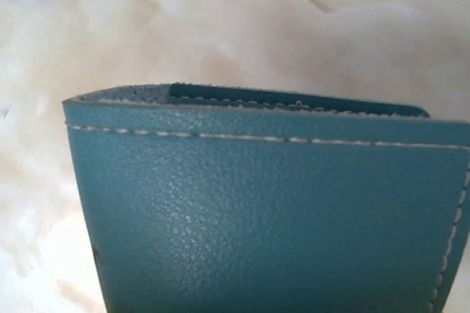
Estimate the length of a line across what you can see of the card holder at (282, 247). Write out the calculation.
True size ≈ 5.6 cm
Edges: (93, 249), (463, 249)
Apparent size = 463 − 93 = 370 px
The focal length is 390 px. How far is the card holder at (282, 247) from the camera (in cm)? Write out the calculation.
Depth = focal length × true size / apparent size = 390 × 5.6 / 370 = 5.9 cm
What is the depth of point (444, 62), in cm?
14.6
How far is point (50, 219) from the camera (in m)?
0.158
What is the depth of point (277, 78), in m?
0.149
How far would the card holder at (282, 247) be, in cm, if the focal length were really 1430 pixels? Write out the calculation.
Depth = focal length × true size / apparent size = 1430 × 5.6 / 370 = 21.6 cm
